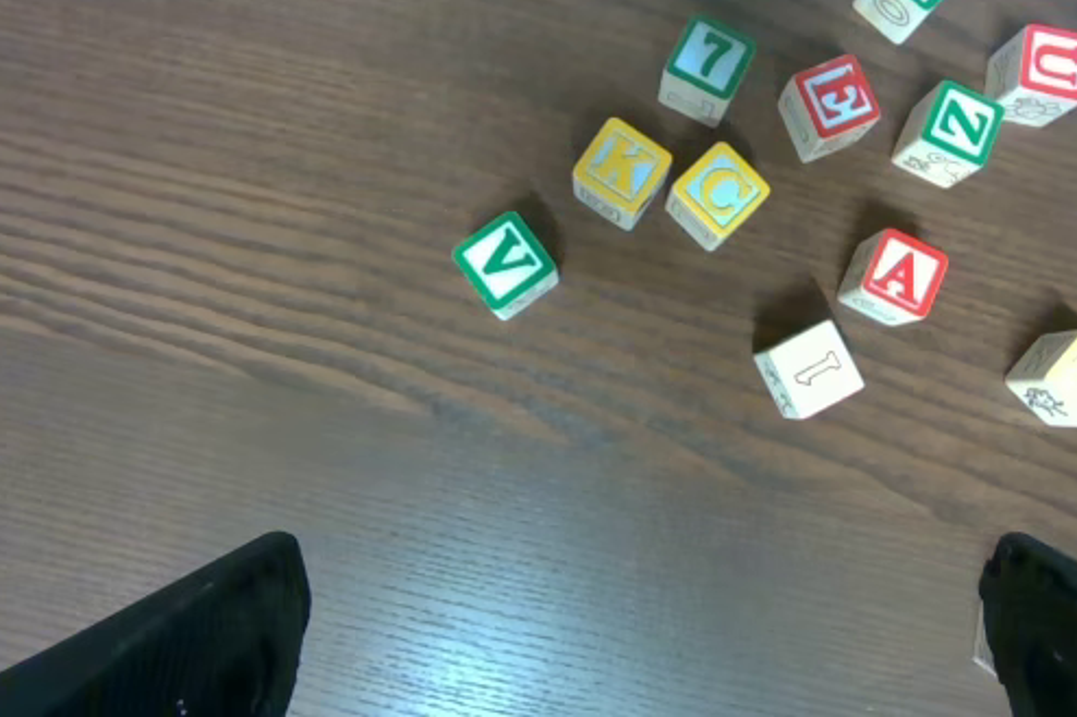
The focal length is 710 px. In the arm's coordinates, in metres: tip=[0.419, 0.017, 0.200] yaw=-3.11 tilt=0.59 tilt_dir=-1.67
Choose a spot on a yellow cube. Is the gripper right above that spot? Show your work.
Yellow cube: at (718, 192)
Going straight down, the gripper lands at: (595, 470)
Gap right in the picture ~ 0.047 m
Gap up in the picture ~ 0.112 m
Picture right, in the arm's axes = (cos(yaw), sin(yaw)) = (cos(-3.11), sin(-3.11)) = (-1.000, -0.032)
Picture up, in the arm's axes = (-sin(yaw), cos(yaw)) = (0.032, -1.000)
Move = gap right * picture right + gap up * picture up = 0.047 * (-1.000, -0.032) + 0.112 * (0.032, -1.000) = (-0.043, -0.114) m
Target = tip + move = (0.419, 0.017) + (-0.043, -0.114) = (0.376, -0.097) m
Length of the move = sqrt((-0.043)**2 + (-0.114)**2) = 0.122 m
Lined up (within 0.02 m)? 0.122 >= 0.02, so no
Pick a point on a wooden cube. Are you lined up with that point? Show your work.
Wooden cube: at (1073, 380)
Going straight down, the gripper lands at: (595, 470)
Gap right in the picture ~ 0.191 m
Gap up in the picture ~ 0.038 m
Picture right, in the arm's axes = (cos(yaw), sin(yaw)) = (cos(-3.11), sin(-3.11)) = (-1.000, -0.032)
Picture up, in the arm's axes = (-sin(yaw), cos(yaw)) = (0.032, -1.000)
Move = gap right * picture right + gap up * picture up = 0.191 * (-1.000, -0.032) + 0.038 * (0.032, -1.000) = (-0.190, -0.044) m
Target = tip + move = (0.419, 0.017) + (-0.190, -0.044) = (0.229, -0.027) m
Length of the move = sqrt((-0.190)**2 + (-0.044)**2) = 0.195 m
Lined up (within 0.02 m)? 0.195 >= 0.02, so no
